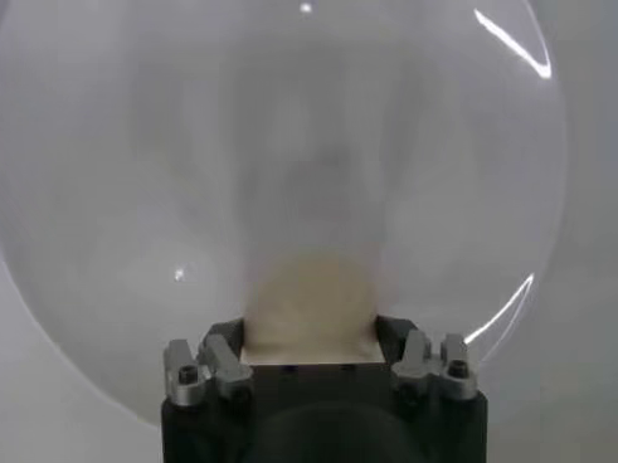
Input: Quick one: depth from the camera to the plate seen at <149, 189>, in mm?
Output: 227 millimeters.
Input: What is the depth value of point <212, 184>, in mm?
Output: 234 millimeters.
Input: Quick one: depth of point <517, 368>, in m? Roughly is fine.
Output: 0.28 meters.
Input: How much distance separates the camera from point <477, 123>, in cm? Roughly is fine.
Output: 25 centimeters.
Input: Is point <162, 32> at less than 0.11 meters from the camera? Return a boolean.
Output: False
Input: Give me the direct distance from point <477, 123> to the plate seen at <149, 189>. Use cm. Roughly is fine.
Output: 19 centimeters.
